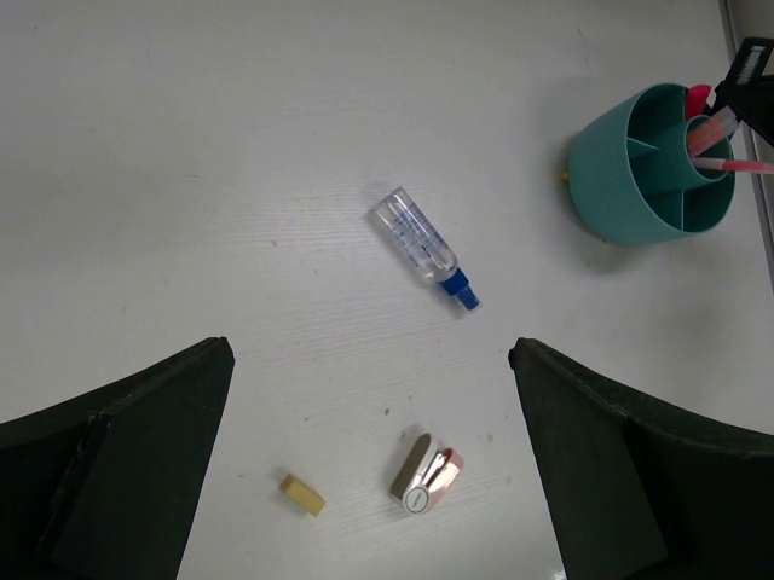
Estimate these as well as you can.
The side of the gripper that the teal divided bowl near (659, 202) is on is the right.
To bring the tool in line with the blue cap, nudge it right.
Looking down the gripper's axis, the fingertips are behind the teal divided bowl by twenty-nine centimetres.
